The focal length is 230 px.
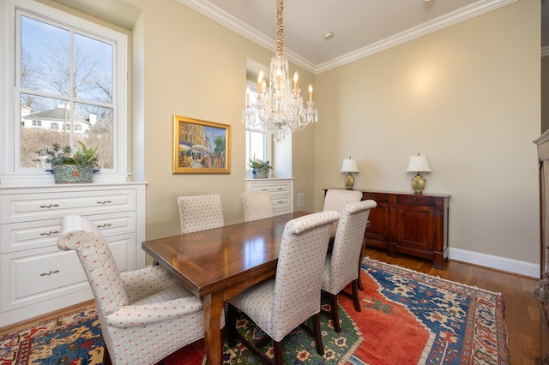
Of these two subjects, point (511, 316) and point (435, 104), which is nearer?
point (511, 316)

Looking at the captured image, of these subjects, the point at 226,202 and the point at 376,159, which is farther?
the point at 376,159

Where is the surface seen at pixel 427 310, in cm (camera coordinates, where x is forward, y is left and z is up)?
(203, -135, -113)

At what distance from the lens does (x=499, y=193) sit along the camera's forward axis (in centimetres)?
286

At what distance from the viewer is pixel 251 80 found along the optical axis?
4.08 m

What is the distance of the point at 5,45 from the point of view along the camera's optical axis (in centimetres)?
207

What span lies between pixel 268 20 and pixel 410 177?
311cm

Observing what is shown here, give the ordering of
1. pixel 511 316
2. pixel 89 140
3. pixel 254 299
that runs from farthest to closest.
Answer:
pixel 89 140 > pixel 511 316 > pixel 254 299

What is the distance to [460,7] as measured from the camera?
295 centimetres

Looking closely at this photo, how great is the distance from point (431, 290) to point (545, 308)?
142 cm

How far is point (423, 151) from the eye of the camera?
3.42m

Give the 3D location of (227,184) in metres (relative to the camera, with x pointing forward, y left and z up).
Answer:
(3.27, 0.66, -0.03)

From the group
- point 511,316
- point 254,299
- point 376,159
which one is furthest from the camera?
point 376,159

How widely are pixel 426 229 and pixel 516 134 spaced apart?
1513 millimetres

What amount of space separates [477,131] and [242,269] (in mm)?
3508

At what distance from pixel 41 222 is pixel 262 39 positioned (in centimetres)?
355

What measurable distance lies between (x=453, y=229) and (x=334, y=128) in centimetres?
247

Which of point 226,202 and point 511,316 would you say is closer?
point 511,316

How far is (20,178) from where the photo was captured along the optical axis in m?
2.13

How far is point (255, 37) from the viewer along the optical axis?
3.50 m

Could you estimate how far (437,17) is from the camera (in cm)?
314

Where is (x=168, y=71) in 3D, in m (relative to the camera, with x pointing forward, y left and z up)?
(2.65, 1.22, 1.28)

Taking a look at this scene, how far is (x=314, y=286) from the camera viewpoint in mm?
1434
